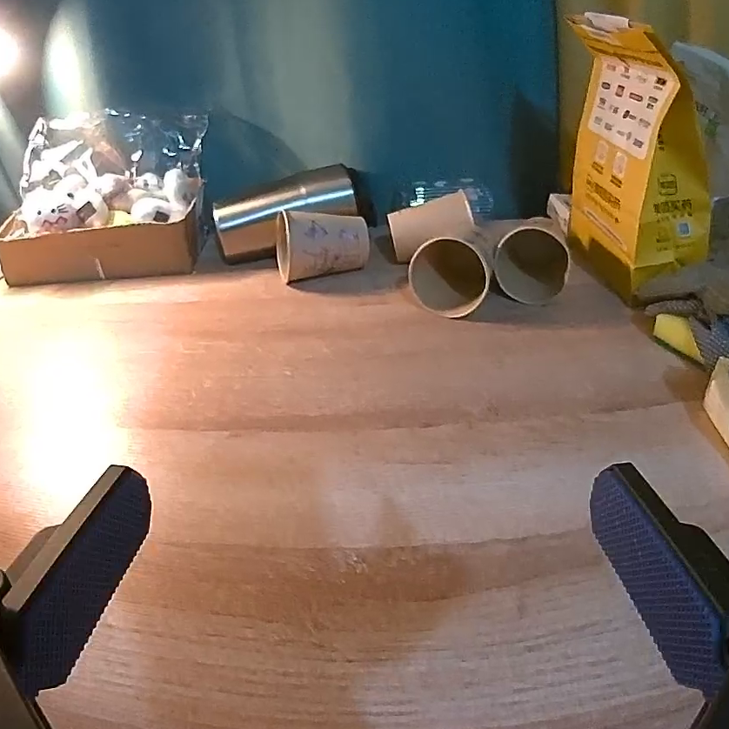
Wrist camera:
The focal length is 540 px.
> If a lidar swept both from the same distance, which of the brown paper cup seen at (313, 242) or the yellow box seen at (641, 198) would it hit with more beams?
the yellow box
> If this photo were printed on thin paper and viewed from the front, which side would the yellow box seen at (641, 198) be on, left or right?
right
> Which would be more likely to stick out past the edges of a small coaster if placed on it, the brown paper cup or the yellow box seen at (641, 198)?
the yellow box
